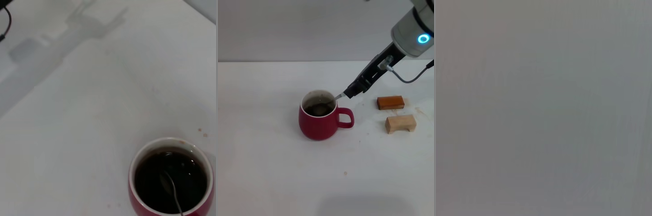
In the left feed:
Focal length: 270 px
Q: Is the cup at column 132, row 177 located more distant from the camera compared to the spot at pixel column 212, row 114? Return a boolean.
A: false
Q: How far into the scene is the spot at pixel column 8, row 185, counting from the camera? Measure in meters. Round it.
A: ~0.37 meters
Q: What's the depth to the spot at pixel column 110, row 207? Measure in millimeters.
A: ~332 millimeters
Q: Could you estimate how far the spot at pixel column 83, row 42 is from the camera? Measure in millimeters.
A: ~480 millimeters
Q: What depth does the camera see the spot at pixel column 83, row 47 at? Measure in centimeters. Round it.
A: ~47 centimeters
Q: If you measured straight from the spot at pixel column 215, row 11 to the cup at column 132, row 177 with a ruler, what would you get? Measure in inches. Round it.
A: ~12 inches
